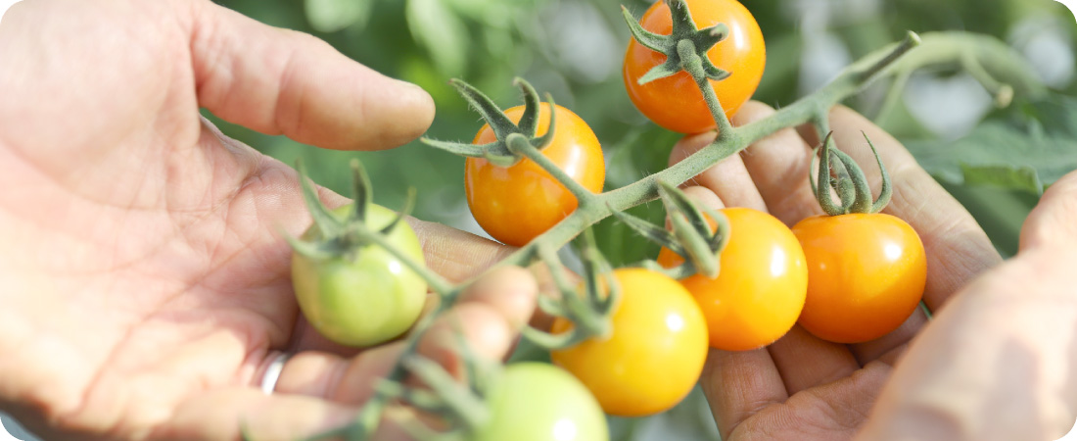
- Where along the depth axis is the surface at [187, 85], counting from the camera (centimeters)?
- approximately 18.9 cm
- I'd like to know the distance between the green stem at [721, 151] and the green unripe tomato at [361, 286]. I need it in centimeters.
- approximately 7.7 cm
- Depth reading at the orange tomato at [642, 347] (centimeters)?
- approximately 15.0 cm
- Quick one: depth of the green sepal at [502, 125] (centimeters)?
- approximately 17.9 cm
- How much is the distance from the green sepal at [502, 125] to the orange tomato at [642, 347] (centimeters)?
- approximately 5.3 cm
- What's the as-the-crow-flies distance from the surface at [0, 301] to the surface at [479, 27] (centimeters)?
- approximately 12.8 cm
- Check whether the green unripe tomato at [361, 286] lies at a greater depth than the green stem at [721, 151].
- no
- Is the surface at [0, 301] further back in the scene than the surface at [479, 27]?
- no
